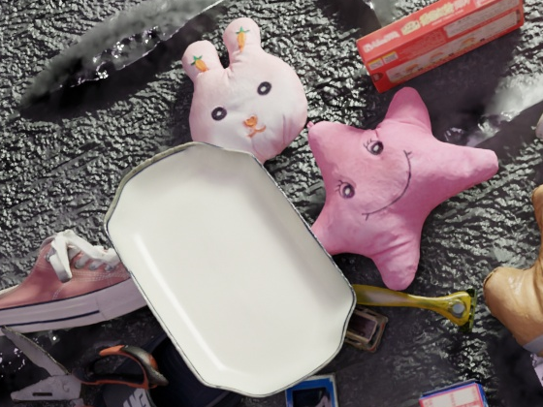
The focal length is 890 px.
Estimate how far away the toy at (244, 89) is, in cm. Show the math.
Edges: (245, 17), (245, 152)
True size across the view ≈ 13.4 cm
Size in pixels = 152 - 17 = 135 px
Depth = focal length × true size / size in pixels = 890 × 13.4 / 135 = 88.3 cm
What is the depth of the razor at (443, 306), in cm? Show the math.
Edges: (352, 285), (473, 313)
True size across the view ≈ 11.5 cm
Size in pixels = √((473 - 352)² + (313 - 285)²) = 124 px
Depth = focal length × true size / size in pixels = 890 × 11.5 / 124 = 82.5 cm
